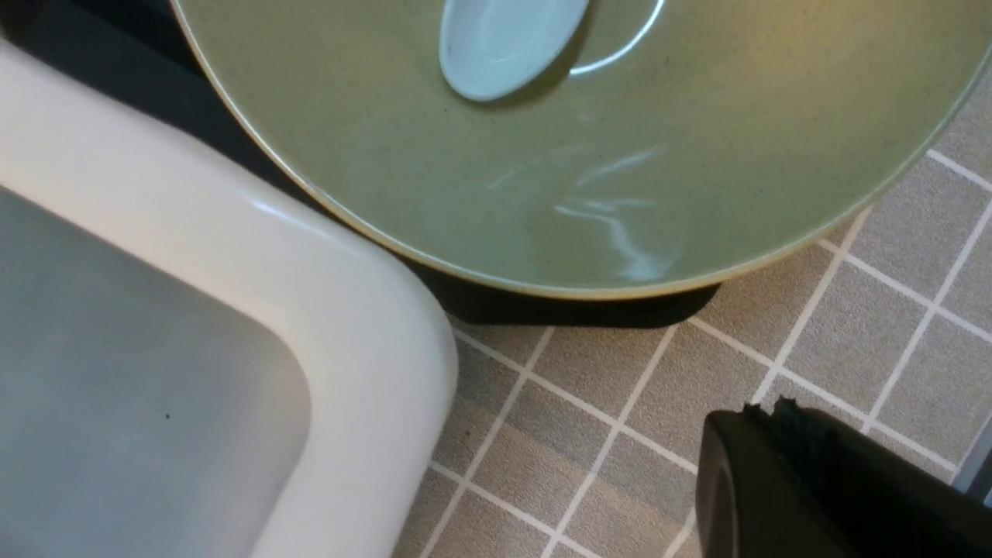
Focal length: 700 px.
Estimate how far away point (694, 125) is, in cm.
23.7
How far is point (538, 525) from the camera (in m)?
0.27
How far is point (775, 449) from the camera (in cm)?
10.1
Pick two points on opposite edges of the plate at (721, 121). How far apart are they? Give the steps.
Real size ≈ 17.3 cm
Opposite edges: (264, 149), (924, 149)
Apparent size = 924 - 264 = 660 px
